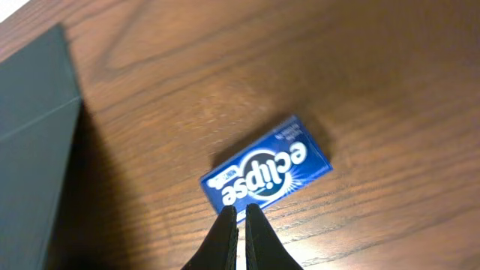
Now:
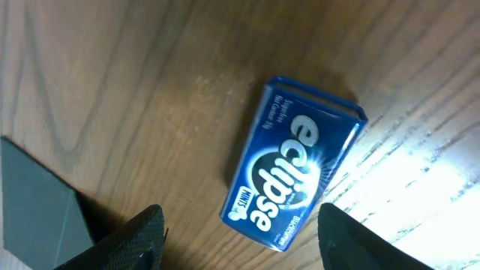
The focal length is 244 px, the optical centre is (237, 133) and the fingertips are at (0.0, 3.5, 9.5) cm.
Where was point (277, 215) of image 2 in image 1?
[243, 197]
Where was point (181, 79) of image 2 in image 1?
[237, 80]
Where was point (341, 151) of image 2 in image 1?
[310, 176]
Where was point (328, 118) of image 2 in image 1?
[315, 154]
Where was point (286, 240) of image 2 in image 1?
[240, 218]
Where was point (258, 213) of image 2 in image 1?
[230, 189]
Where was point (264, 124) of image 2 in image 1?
[277, 134]
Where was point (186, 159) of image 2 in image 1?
[197, 130]
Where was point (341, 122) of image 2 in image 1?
[320, 161]
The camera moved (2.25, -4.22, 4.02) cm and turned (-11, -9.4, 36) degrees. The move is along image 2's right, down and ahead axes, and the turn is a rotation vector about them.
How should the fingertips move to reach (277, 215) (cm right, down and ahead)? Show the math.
Match in image 1: (243, 197)
Lens distortion: small
With the camera's turn undone = (243, 197) rotated by (11, 9.4, -36) degrees = (303, 125)
Disparity in y = 125 - 215 = -90 px
Pixels from centre = 125 - 133 = -8 px
Depth = (focal length · move down - pixels from centre · move ahead) / disparity = (244 · (-4.22) - (-8) · 4.02) / (-90) = (-1029.68 - (-32.16)) / (-90) = -997.52 / (-90) = 11.1 cm
Right of the camera = (x - centre x) · depth / focal length = (277 - 237) · 11.1 / 244 = 1.8 cm
Down from the camera = (y - centre y) · depth / focal length = (215 - 133) · 11.1 / 244 = 3.7 cm
From the fingertips = (right, down, depth) - fingertips = (1.8, 3.7, 11.1) - (0.0, 3.5, 9.5) = (1.8, 0.2, 1.6) cm
Between the fingers? maybe
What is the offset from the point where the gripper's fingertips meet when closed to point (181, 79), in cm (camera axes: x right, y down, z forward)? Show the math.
Match in image 1: (237, 80)
Lens distortion: small
With the camera's turn undone = (237, 80) rotated by (11, 9.4, -36) degrees = (228, 30)
Disparity in y = 30 - 79 = -49 px
Pixels from centre = 30 - 133 = -103 px
Depth = (focal length · move down - pixels from centre · move ahead) / disparity = (244 · (-4.22) - (-103) · 4.02) / (-49) = (-1029.68 - (-414.06)) / (-49) = -615.62 / (-49) = 12.6 cm
Right of the camera = (x - centre x) · depth / focal length = (181 - 237) · 12.6 / 244 = -2.9 cm
Down from the camera = (y - centre y) · depth / focal length = (79 - 133) · 12.6 / 244 = -2.8 cm
From the fingertips = (right, down, depth) - fingertips = (-2.9, -2.8, 12.6) - (0.0, 3.5, 9.5) = (-2.9, -6.3, 3.1) cm
Between the fingers? no
